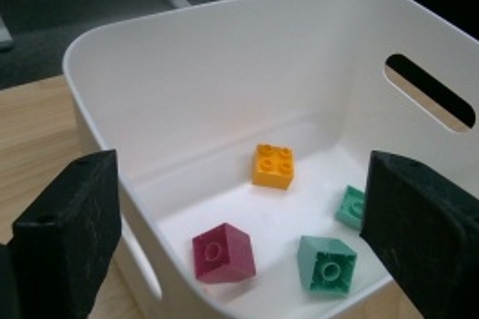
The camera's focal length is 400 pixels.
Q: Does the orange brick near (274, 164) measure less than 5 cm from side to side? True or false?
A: true
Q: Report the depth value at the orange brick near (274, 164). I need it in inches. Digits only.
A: 13.1
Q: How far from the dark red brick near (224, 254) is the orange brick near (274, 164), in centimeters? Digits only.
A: 10.4
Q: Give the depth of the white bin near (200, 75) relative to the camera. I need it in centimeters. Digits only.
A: 28.2
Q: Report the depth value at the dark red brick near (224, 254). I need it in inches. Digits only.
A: 10.2
